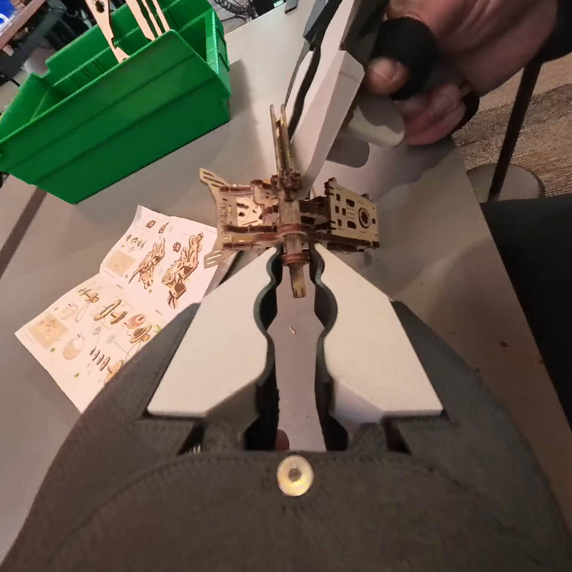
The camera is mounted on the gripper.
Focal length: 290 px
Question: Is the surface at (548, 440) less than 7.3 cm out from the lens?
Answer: no

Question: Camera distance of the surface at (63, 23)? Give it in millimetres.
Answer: 2239 mm

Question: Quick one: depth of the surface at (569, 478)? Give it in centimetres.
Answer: 11.9 cm

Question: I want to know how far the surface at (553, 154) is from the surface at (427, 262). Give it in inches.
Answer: 41.3 in

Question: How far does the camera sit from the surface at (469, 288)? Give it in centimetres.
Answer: 16.3 cm

